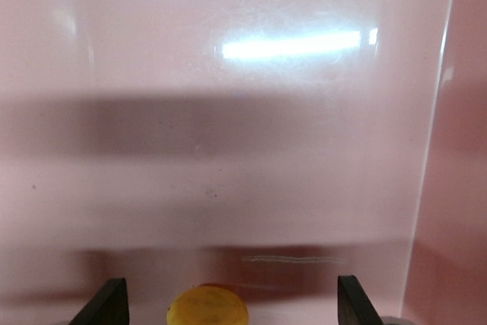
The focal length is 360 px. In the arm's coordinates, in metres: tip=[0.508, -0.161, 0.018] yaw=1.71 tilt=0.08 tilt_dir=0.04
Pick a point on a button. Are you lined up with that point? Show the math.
Button: at (207, 320)
Spot straight below the gripper: (236, 258)
Gap right in the picture: about -0.011 m
Gap up in the picture: about -0.017 m
Picture right, in the arm's axes = (cos(yaw), sin(yaw)) = (cos(1.71), sin(1.71)) = (-0.139, 0.990)
Picture up, in the arm's axes = (-sin(yaw), cos(yaw)) = (-0.990, -0.139)
Move = gap right * picture right + gap up * picture up = -0.011 * (-0.139, 0.990) + (-0.017) * (-0.990, -0.139) = (0.018, -0.009) m
Target = tip + move = (0.508, -0.161) + (0.018, -0.009) = (0.526, -0.170) m
Distance to move = sqrt(0.018^2 + (-0.009)^2) = 0.02012 m
Lined up (within 0.02 m)? 0.02012 >= 0.02, so no
